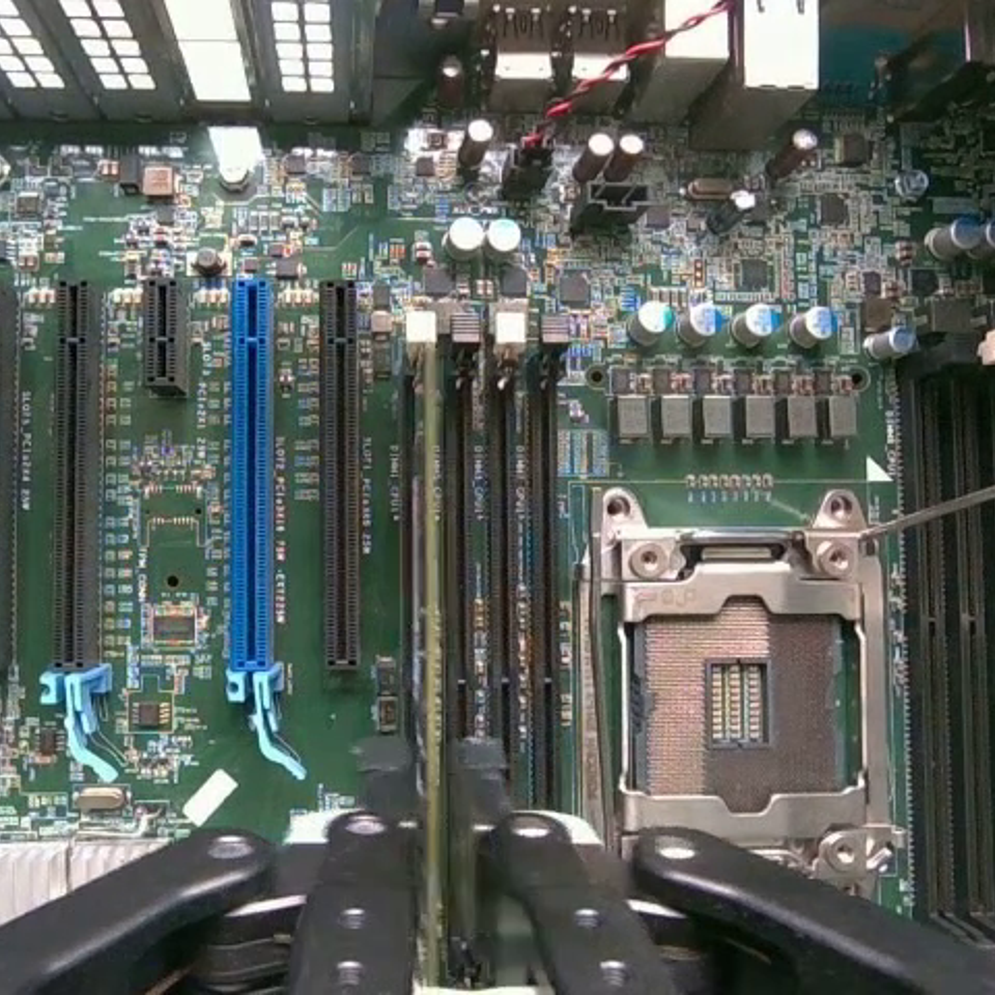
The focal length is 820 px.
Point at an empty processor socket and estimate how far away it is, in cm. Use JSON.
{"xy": [736, 695], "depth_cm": 19.8}
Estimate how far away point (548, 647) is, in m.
0.197
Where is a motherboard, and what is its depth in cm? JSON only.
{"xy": [195, 500], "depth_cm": 19.7}
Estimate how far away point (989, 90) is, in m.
0.203
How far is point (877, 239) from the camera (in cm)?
20.8
